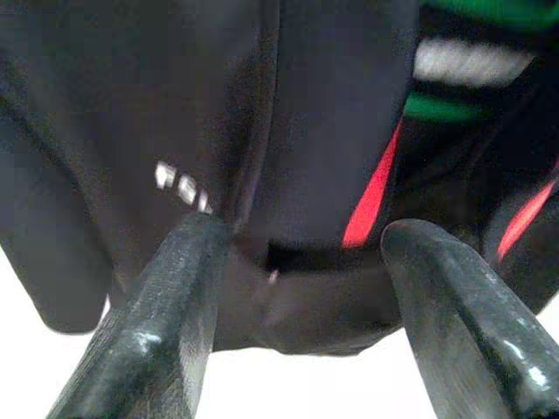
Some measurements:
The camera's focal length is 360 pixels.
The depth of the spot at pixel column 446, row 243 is 3.0 in.
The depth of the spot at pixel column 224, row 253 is 3.4 in.
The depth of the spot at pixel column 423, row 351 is 3.0 in.
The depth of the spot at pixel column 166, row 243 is 2.9 in.
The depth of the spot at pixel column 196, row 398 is 2.7 in.
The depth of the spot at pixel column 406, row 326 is 3.4 in.
